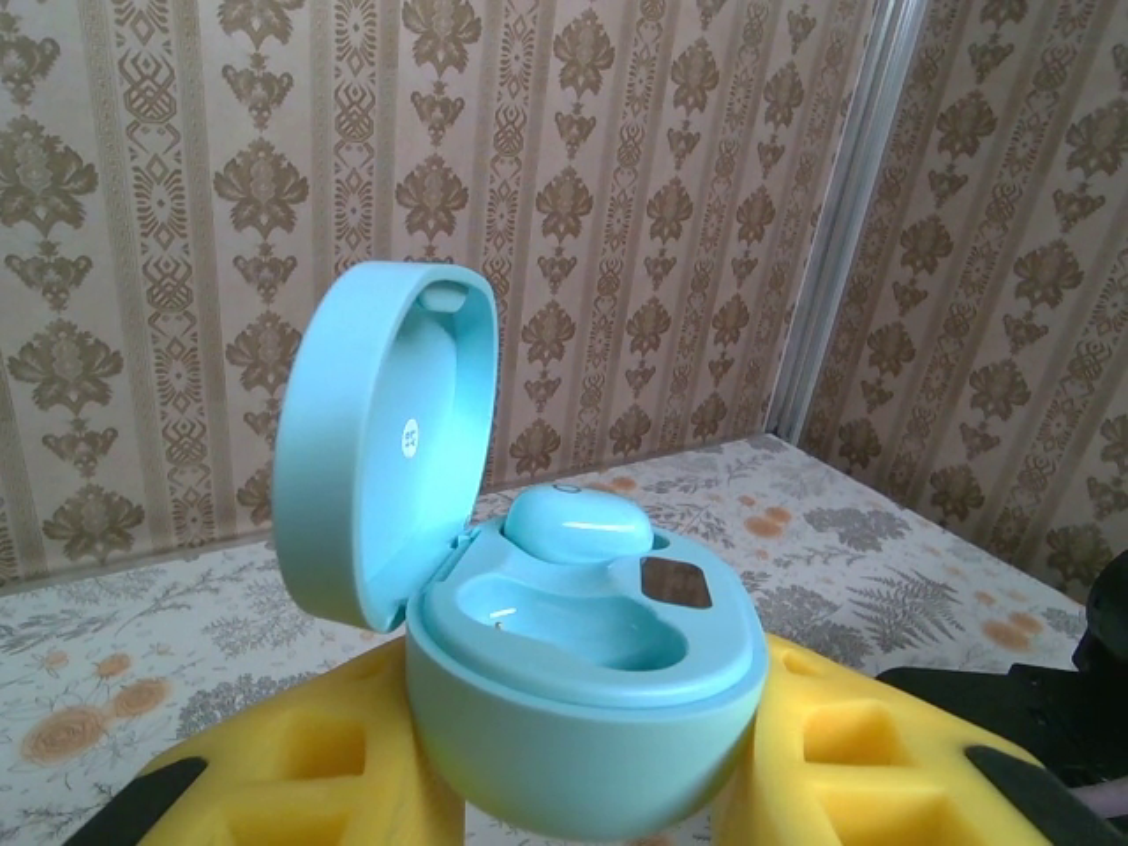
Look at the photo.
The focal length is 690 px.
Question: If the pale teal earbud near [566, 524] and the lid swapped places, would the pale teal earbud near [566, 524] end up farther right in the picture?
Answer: No

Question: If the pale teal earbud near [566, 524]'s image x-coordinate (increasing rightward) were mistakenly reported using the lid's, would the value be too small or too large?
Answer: Too small

